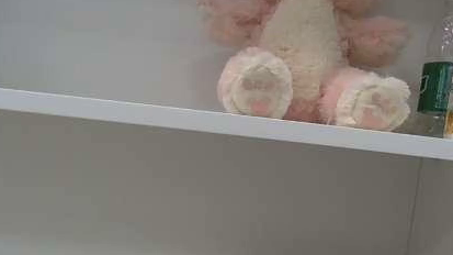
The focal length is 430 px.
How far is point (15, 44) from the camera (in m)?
0.59
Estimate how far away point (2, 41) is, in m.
0.59
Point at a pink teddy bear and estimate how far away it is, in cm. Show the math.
Position in the image: (302, 30)
Opposite edges: (208, 26), (405, 26)
Size in the image = 405 - 208 = 197 px
True size ~ 22.6 cm
Depth = focal length * true size / size in the image = 430 * 22.6 / 197 = 49.3 cm
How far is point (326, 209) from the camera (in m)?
0.63
